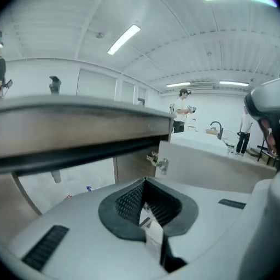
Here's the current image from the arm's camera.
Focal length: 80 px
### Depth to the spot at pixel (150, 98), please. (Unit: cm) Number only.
454

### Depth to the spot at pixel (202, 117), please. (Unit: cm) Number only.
362

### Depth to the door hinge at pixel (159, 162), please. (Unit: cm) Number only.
30

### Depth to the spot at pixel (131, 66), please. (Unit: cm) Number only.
242

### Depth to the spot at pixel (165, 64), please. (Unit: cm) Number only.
232

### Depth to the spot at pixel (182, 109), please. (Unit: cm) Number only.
174

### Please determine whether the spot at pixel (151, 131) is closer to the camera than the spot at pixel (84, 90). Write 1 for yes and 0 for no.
1

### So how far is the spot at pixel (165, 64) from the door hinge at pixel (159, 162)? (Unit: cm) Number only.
361

